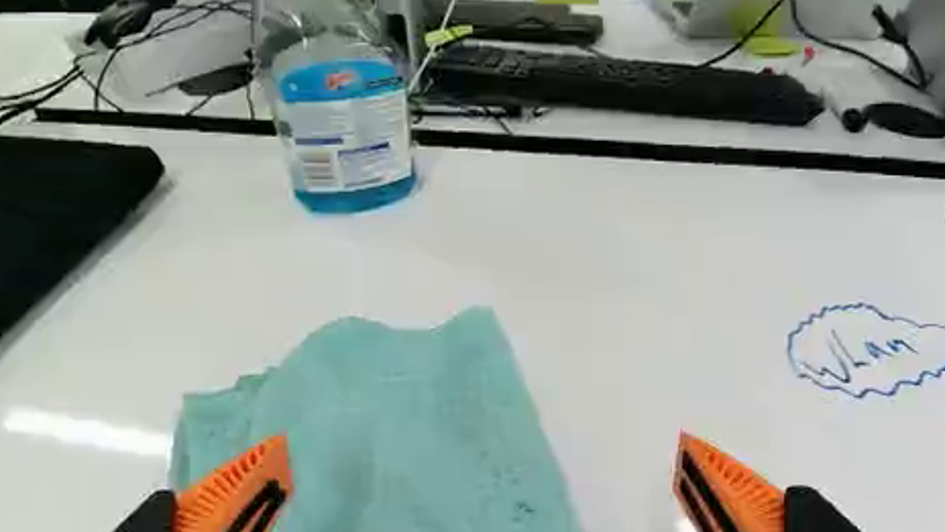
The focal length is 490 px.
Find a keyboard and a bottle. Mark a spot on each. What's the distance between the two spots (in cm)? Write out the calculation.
Keyboard: at (479, 76), depth ~ 55.2 cm
Bottle: at (332, 82), depth ~ 35.5 cm
Offset across the image ~ 15.5 cm
Depth offset = 55.2 - 35.5 = 19.7 cm
Distance = sqrt(offset across the image**2 + depth offset**2) = sqrt(15.5**2 + 19.7**2) = 25.1 cm
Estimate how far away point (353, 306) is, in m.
0.348
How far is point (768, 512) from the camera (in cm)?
13.1
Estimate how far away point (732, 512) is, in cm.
13.9
